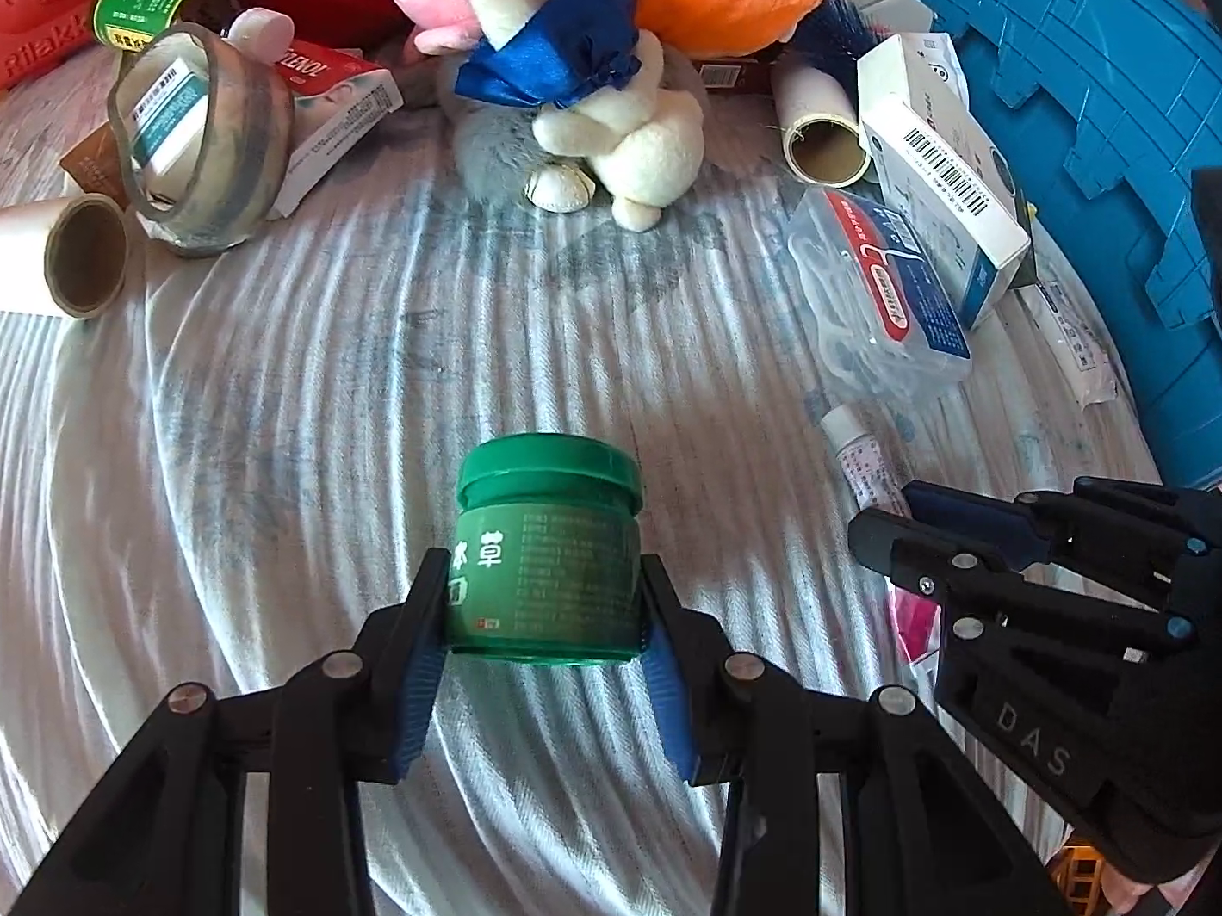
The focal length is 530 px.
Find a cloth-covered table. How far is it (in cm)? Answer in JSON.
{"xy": [194, 409], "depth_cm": 13.2}
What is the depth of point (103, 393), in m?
0.129
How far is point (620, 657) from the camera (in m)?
0.094
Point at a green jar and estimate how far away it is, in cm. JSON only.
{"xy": [546, 551], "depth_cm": 9.3}
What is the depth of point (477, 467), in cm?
10.4
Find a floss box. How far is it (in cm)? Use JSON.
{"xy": [879, 292], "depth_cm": 14.5}
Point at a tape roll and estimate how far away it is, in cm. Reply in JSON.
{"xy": [207, 136], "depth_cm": 11.5}
